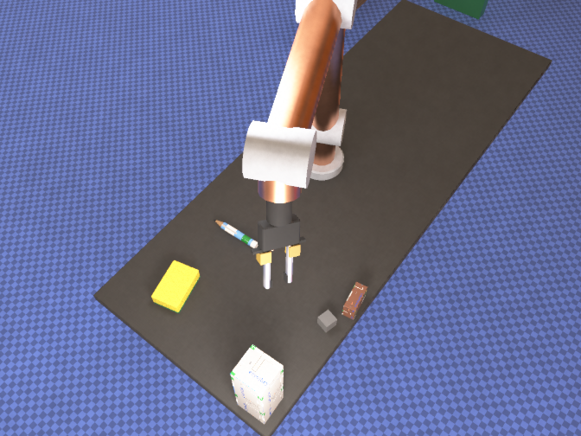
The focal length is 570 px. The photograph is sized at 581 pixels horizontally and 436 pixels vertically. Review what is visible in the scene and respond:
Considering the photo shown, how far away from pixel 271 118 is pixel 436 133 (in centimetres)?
87.9

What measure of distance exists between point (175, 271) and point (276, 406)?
40.1 centimetres

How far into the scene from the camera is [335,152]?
1587 millimetres

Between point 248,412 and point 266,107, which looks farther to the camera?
point 266,107

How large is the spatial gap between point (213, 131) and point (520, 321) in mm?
1620

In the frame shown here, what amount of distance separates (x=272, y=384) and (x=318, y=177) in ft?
2.145

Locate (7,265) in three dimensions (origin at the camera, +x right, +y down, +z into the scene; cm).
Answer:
(-121.0, 20.1, 237.6)

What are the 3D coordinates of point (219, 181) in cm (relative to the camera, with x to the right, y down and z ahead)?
(-19.8, -10.2, 157.2)

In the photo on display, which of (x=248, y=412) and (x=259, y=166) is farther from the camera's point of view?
(x=248, y=412)

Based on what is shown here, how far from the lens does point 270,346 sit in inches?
51.42

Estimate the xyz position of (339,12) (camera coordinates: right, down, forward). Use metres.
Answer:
(0.086, -0.365, 1.018)

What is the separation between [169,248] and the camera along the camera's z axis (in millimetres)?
1449

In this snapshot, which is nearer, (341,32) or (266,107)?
(341,32)

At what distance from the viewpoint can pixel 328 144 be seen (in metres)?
1.472

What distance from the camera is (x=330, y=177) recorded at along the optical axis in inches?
61.86

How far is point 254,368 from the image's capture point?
1068mm

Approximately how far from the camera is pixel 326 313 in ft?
4.329

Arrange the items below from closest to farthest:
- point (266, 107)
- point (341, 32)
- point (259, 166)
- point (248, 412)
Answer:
point (259, 166) → point (341, 32) → point (248, 412) → point (266, 107)

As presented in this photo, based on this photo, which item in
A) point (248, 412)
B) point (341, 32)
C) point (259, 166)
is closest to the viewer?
point (259, 166)

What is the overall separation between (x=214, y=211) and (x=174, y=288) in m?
0.261

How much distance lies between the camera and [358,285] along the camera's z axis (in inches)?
52.88

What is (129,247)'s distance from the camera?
2431 millimetres

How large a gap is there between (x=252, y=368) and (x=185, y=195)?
162.0 cm
